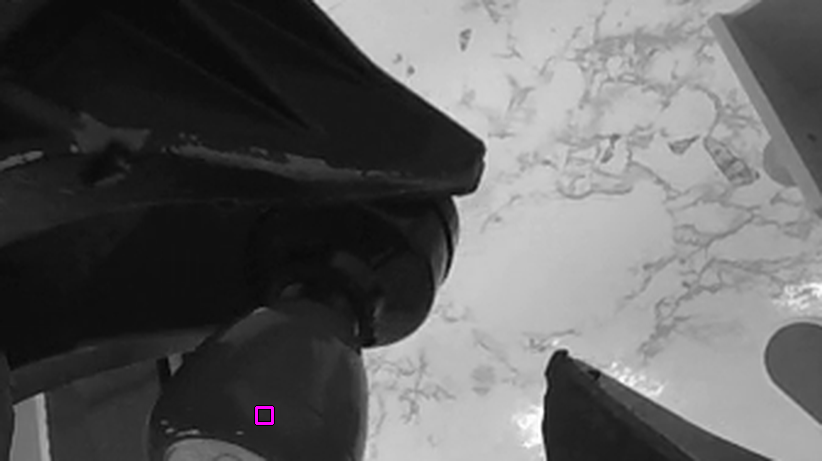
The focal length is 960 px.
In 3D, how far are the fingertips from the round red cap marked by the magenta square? roughly 0.6 centimeters
